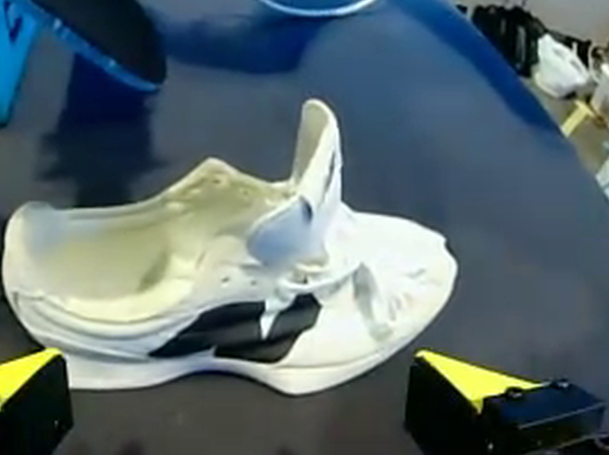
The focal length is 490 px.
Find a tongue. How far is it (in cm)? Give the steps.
Location: (285, 238)
Opposite edges: (276, 267), (337, 126)
Span in the image = √((337 - 276)² + (267 - 126)²) = 154 px
Actual span ≈ 7.3 cm
Depth = focal length × actual span / span in the image = 490 × 7.3 / 154 = 23.2 cm
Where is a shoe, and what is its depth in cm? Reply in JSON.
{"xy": [250, 277], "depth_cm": 23.1}
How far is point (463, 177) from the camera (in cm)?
44.1
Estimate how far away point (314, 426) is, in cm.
27.5
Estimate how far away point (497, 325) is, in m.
0.331
